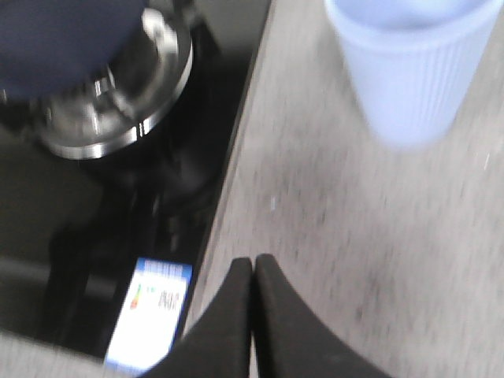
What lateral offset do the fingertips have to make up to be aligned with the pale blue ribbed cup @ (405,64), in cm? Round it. Right by 7 centimeters.
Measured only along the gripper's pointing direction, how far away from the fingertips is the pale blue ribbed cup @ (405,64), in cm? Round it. 9 centimeters.
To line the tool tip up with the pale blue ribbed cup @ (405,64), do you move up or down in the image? Up.
